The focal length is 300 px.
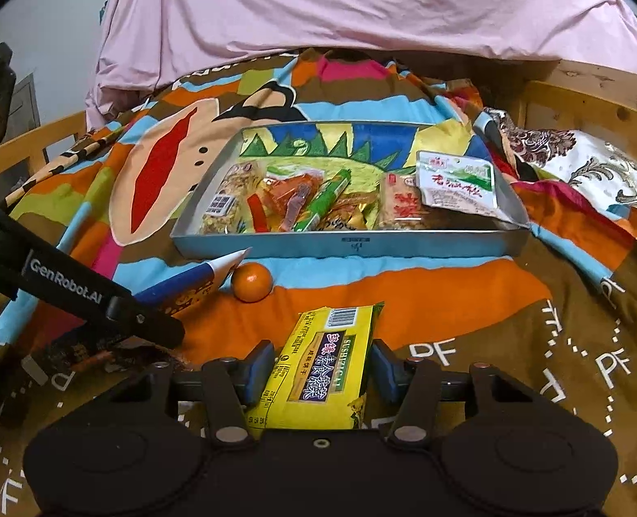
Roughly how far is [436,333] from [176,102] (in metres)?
0.581

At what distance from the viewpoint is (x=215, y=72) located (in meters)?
0.555

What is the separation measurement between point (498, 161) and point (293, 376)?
445mm

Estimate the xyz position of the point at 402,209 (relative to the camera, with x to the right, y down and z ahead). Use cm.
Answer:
(8.0, -4.7, 28.1)

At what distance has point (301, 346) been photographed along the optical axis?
13.9 centimetres

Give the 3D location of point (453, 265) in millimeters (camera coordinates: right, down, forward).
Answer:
(117, 5, 245)

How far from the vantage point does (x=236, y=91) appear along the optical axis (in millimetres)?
486

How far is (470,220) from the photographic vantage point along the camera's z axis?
0.257 meters

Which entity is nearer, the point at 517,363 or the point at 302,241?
the point at 517,363

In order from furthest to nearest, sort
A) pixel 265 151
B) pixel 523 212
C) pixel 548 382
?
1. pixel 265 151
2. pixel 523 212
3. pixel 548 382

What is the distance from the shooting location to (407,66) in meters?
0.575

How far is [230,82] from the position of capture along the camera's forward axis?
1.677ft

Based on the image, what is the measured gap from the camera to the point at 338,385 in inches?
4.40

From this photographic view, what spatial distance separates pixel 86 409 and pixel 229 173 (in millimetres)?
340

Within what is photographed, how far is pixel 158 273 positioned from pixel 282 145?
272 mm

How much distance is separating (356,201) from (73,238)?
1.025 ft

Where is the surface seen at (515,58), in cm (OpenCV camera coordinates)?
(41.0, -43.0, 43.3)

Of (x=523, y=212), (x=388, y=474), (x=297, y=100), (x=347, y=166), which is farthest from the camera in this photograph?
(x=297, y=100)

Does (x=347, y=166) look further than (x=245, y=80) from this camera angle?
No

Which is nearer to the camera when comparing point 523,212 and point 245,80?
point 523,212

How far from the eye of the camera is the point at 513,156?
0.373 meters

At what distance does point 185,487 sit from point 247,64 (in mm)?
697

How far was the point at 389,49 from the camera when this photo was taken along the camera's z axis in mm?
520
